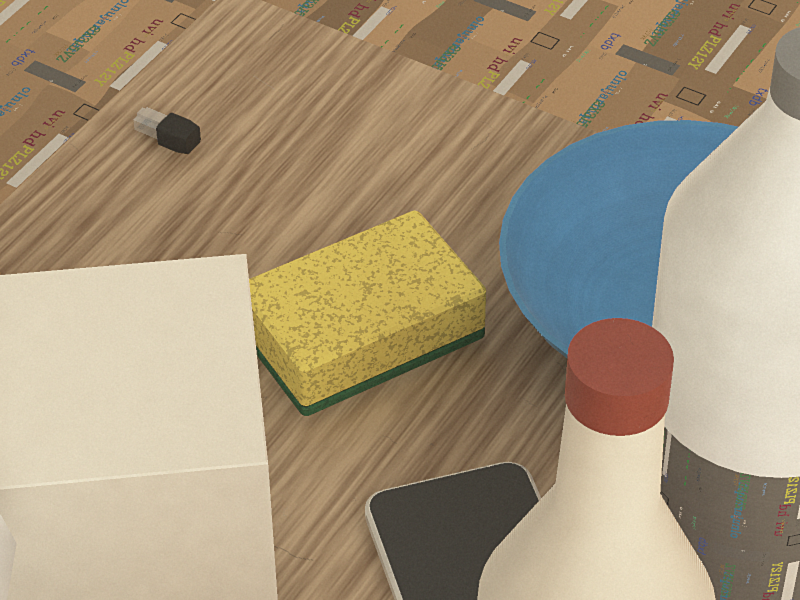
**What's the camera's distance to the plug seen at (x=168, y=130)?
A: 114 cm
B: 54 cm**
A

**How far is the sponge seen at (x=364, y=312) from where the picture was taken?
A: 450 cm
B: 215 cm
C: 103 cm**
C

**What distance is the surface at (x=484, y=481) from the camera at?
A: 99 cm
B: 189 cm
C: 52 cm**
A

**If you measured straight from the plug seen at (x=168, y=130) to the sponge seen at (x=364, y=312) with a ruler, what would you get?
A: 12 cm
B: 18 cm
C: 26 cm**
B

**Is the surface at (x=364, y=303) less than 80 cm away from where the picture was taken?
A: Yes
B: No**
B

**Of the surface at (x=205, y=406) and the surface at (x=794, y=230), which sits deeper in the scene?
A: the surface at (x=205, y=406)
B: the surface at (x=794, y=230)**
A

